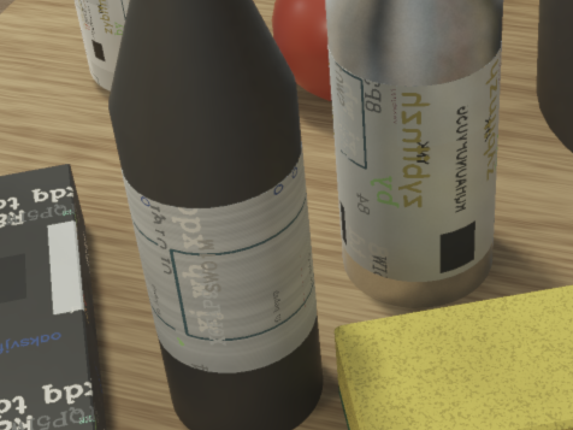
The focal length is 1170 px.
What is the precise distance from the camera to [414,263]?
46.9 centimetres

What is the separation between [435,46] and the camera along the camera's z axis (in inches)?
15.93

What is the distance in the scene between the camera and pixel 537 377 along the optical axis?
40.3 centimetres

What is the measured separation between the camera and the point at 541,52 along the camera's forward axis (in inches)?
22.39

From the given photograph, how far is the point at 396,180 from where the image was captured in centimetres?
44.4

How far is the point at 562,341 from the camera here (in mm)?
414

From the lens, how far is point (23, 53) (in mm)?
668

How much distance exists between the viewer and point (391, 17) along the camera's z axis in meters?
0.40
